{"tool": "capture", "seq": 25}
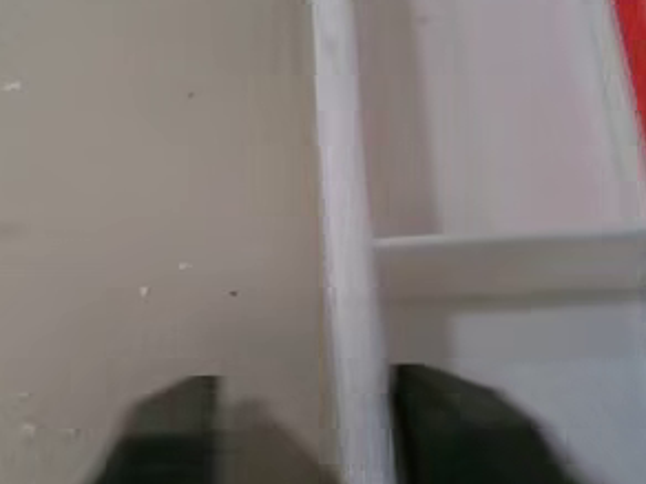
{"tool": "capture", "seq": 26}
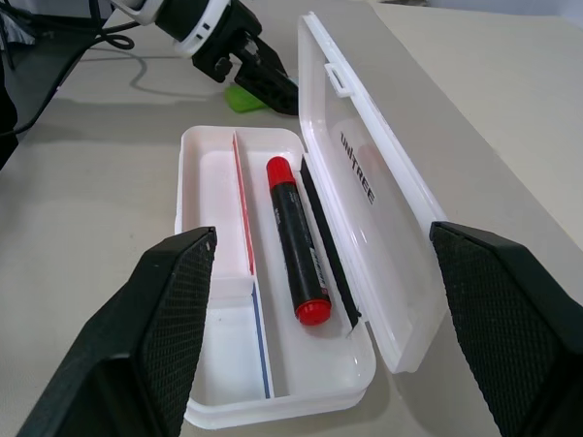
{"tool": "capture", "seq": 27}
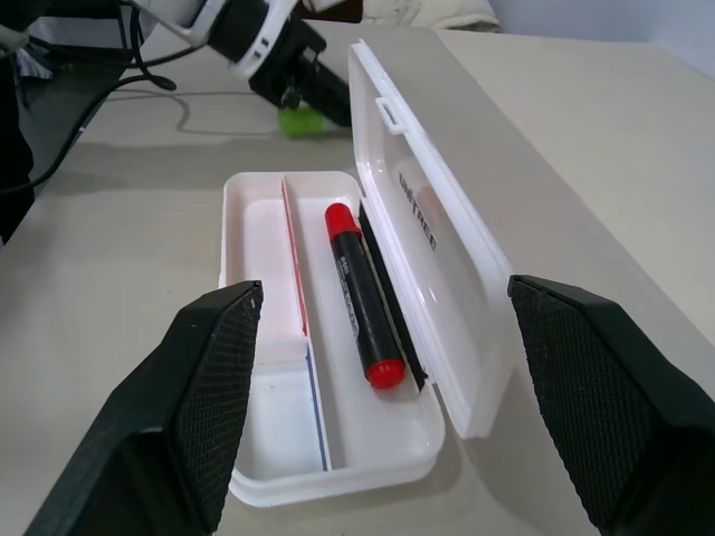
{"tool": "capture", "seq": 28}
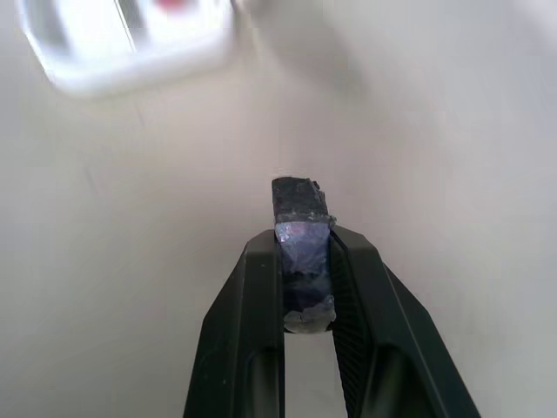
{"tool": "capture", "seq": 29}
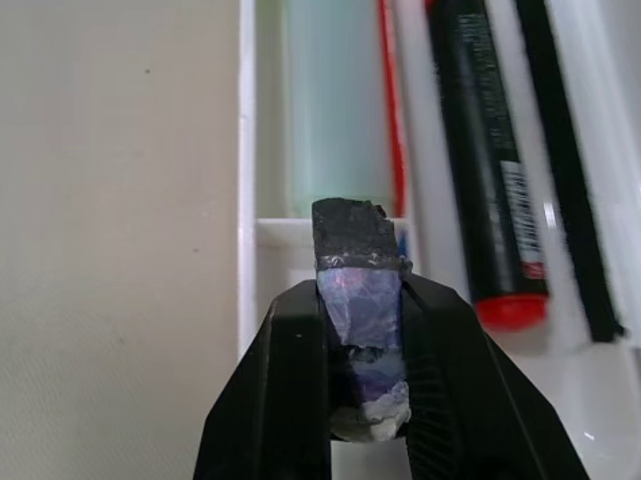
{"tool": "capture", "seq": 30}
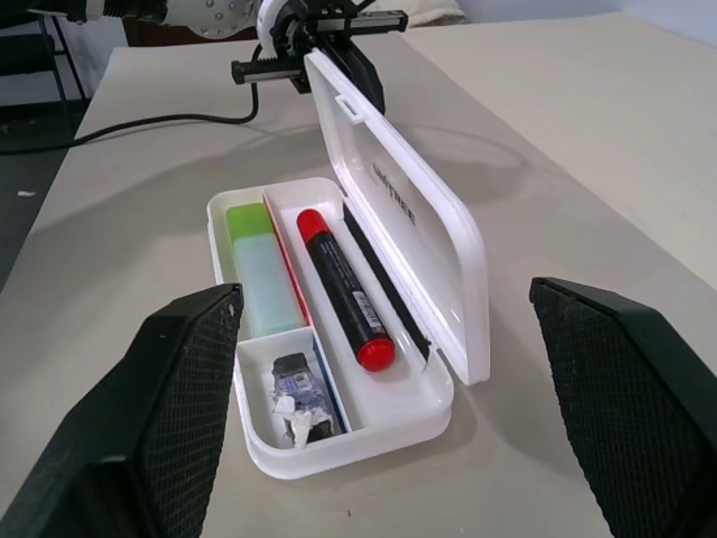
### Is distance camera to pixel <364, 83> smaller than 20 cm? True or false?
false

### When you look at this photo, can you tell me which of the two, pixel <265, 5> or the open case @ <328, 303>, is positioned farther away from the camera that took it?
pixel <265, 5>

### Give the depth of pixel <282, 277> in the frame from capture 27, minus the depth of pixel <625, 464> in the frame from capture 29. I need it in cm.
13.0

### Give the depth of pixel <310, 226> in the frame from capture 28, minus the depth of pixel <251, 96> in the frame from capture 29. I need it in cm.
-4.9

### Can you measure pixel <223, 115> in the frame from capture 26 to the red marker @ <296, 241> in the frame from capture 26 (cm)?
17.2

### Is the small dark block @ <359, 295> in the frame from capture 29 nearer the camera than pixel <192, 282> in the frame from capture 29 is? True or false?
true

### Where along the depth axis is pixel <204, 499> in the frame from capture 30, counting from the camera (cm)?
7.7

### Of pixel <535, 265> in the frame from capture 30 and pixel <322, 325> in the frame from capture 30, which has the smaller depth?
pixel <322, 325> in the frame from capture 30

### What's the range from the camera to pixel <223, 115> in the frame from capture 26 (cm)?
33.6

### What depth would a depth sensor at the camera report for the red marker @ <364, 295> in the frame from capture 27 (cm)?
22.0

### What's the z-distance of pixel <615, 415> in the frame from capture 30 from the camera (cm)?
7.4

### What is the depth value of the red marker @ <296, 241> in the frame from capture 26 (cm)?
21.4

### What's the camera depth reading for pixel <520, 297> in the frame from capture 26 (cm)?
6.5

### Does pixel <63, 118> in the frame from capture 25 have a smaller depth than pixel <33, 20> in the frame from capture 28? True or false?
true

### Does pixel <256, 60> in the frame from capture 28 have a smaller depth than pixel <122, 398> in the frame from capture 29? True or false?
false

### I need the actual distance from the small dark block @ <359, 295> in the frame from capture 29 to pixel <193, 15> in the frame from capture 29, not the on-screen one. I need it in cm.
11.2

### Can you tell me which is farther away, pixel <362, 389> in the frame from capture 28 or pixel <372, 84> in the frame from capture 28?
pixel <372, 84> in the frame from capture 28

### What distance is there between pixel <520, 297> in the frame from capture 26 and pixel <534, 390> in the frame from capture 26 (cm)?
1.5

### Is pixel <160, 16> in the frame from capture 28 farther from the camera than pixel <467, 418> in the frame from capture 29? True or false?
true

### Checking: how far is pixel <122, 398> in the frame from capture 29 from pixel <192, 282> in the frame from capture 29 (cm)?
3.1

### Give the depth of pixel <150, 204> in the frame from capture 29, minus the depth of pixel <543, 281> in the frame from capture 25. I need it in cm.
2.5

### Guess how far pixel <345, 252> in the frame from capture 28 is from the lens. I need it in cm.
7.5

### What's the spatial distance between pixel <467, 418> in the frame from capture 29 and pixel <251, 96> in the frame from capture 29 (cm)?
9.9

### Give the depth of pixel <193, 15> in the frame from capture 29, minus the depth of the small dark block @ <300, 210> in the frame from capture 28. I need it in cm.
6.7

